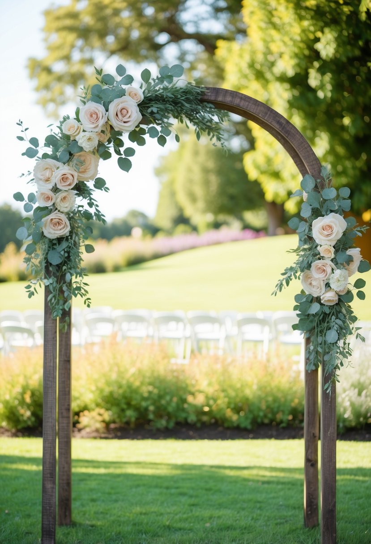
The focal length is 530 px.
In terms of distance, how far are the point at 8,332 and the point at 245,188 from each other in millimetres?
19578

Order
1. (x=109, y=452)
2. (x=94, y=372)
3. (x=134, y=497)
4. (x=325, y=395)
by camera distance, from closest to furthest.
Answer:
(x=325, y=395) < (x=134, y=497) < (x=109, y=452) < (x=94, y=372)

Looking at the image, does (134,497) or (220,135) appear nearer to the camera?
(220,135)

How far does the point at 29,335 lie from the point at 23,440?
6.82ft

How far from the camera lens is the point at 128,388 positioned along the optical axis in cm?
598

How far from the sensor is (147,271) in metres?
19.8

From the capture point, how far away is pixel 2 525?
336 centimetres

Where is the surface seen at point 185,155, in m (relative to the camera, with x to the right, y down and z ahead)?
(-0.02, -6.12, 27.89)

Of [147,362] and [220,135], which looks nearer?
[220,135]

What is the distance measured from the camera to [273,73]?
399 inches

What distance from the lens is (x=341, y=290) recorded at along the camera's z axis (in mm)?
2912

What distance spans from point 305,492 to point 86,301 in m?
1.79

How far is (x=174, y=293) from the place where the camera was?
55.3 feet

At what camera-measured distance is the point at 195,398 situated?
6.10m

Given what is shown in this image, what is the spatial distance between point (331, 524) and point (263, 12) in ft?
31.0

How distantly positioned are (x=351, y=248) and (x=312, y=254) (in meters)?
0.22

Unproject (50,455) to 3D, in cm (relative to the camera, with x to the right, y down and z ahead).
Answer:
(-77, 104, 300)

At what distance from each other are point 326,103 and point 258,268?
27.8ft

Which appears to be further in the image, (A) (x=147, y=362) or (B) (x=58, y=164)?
(A) (x=147, y=362)

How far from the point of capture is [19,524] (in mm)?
3400

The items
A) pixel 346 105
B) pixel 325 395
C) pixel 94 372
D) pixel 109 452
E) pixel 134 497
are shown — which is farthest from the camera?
pixel 346 105

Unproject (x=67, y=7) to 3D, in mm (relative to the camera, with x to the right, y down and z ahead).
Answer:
(-3650, -8179, 16359)

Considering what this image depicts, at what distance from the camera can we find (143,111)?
313cm
